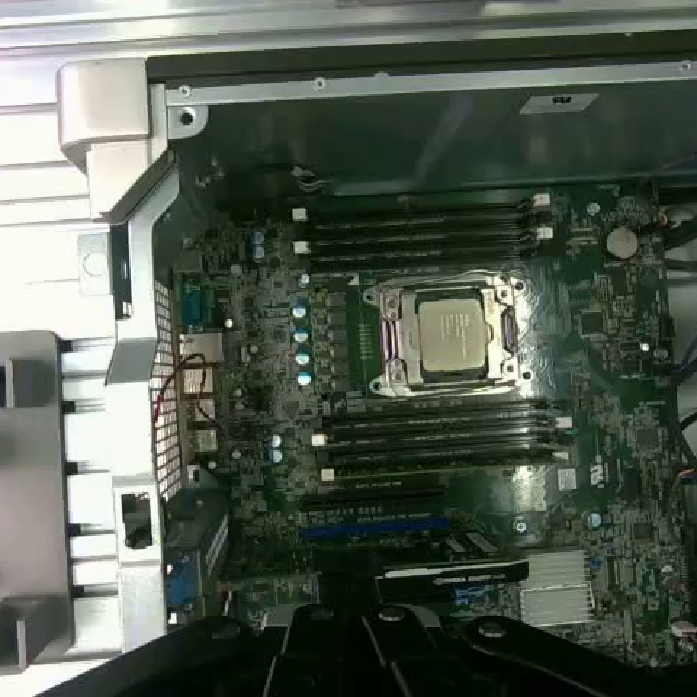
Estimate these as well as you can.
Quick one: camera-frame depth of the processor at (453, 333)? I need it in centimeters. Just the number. 35.3
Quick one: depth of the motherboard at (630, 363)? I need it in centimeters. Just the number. 36.1
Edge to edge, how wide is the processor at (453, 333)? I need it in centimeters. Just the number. 4.1
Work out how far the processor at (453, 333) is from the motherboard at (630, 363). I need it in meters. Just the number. 0.117
